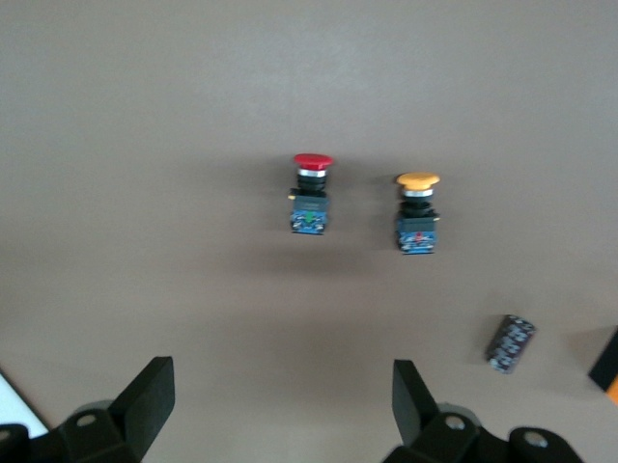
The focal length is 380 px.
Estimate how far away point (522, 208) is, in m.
0.396
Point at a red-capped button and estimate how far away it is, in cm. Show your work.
Location: (310, 161)
Opposite edges: (295, 162), (332, 162)
Size in pixels = 332 - 295 = 37 px
Physical size ≈ 3.5 cm
Distance from the camera = focal length × physical size / size in pixels = 380 × 3.5 / 37 = 35.9 cm
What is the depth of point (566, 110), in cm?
36.6
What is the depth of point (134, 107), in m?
0.376
